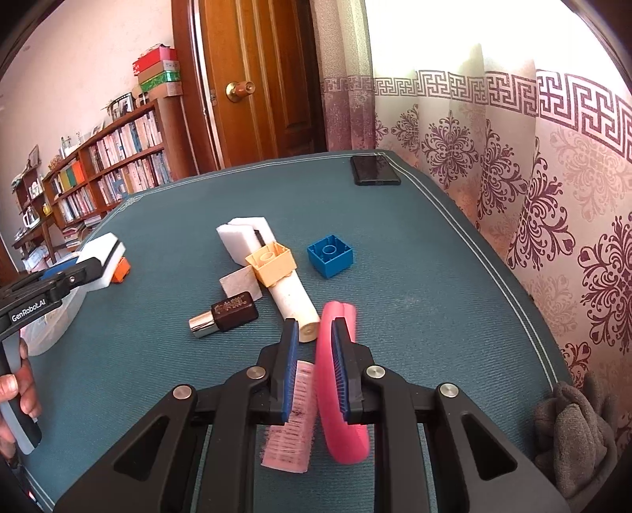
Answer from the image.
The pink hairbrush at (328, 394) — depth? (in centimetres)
11.6 centimetres.

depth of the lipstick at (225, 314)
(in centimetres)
18.2 centimetres.

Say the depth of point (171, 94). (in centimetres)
88.9 centimetres.

